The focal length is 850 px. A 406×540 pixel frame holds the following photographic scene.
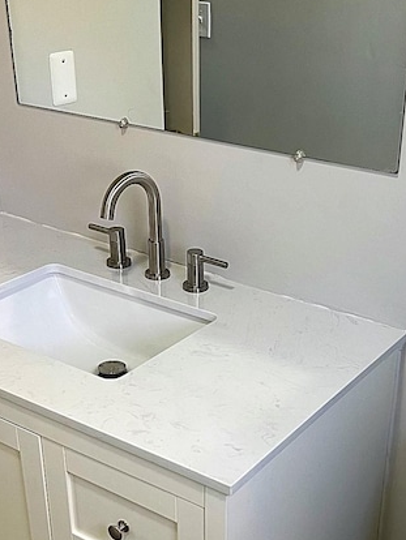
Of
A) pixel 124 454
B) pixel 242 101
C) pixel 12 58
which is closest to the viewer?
pixel 124 454

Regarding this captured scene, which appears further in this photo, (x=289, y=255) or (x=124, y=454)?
(x=289, y=255)

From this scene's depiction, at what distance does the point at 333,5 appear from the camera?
140 cm

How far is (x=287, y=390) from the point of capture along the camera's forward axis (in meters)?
1.30

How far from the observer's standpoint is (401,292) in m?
1.46

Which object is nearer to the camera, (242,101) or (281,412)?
(281,412)

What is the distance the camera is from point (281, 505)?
124 cm

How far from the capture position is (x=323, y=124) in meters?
1.46

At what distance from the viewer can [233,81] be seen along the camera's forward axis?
1.56 meters

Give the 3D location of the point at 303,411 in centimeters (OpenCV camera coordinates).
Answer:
(15, 21, 124)

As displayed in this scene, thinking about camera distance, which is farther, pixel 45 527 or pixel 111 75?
pixel 111 75

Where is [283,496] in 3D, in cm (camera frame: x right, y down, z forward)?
(12, 34, 124)

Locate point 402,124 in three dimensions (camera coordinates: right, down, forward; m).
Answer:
(0.32, -0.23, 1.38)

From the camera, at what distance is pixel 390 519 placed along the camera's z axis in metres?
1.62

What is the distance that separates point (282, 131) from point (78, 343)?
584 mm

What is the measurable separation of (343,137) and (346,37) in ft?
0.52

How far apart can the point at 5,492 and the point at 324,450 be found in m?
0.55

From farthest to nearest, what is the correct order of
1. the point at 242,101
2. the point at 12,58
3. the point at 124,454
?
1. the point at 12,58
2. the point at 242,101
3. the point at 124,454

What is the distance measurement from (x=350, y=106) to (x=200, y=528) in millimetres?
727

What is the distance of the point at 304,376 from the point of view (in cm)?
134

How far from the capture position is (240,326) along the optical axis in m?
1.50

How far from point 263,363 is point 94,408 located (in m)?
0.29

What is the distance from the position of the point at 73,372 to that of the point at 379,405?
534 millimetres
